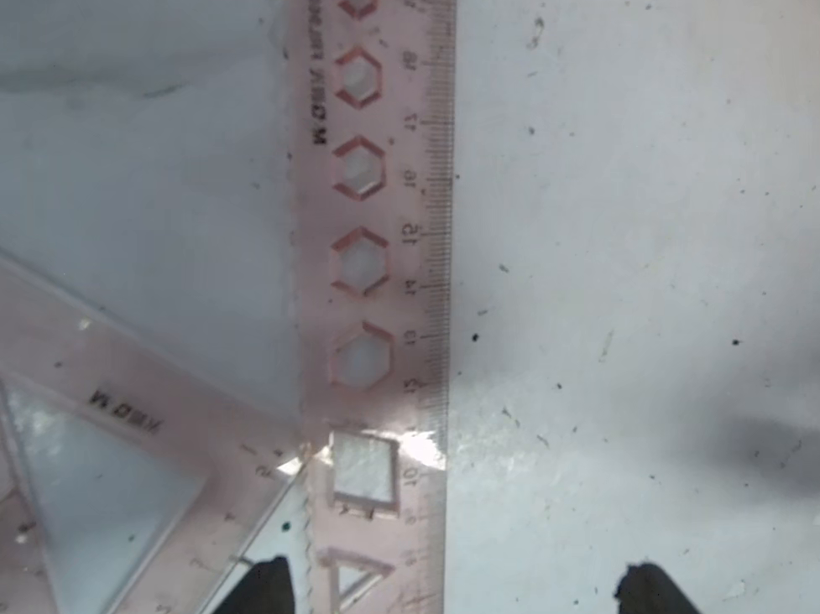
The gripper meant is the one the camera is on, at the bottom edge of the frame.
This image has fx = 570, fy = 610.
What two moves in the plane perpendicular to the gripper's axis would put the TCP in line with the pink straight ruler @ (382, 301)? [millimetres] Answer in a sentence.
The sideways and vertical offset from the gripper's axis to the pink straight ruler @ (382, 301) is 17 mm to the left and 32 mm up.
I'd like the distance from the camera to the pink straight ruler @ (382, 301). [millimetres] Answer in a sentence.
From the lens, the pink straight ruler @ (382, 301) is about 114 mm away.
